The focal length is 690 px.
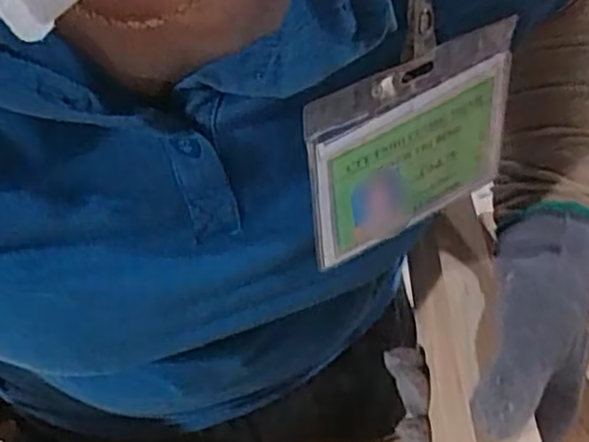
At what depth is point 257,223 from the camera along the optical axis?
0.917 ft

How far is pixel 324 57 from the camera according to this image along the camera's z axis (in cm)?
22.3

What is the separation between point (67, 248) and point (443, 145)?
158mm

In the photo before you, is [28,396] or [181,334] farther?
[28,396]

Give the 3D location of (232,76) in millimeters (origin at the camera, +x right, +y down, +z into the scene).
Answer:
(-22, -51, 245)

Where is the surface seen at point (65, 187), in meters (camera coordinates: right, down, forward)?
(-0.083, -0.012, 0.249)

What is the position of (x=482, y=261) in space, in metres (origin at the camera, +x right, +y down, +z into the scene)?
(0.103, 0.022, 0.376)

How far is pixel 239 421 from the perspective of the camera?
434 millimetres

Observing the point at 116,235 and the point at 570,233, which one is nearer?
the point at 116,235

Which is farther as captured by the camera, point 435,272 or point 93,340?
point 435,272

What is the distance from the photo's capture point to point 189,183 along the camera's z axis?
265mm

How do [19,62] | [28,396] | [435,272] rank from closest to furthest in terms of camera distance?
[19,62]
[435,272]
[28,396]

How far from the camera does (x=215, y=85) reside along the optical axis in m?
0.25

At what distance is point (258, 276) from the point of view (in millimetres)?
288

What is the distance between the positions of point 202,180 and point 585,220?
0.21m

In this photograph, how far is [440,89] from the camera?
271mm

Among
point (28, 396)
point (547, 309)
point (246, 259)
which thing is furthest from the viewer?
point (28, 396)

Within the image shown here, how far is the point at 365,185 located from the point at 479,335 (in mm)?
105

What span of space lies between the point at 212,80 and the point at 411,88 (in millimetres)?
76

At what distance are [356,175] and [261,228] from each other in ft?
0.14

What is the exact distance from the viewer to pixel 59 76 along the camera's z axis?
22.0cm

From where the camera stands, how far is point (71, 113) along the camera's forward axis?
0.22 m

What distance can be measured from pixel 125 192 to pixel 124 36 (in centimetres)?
5.7
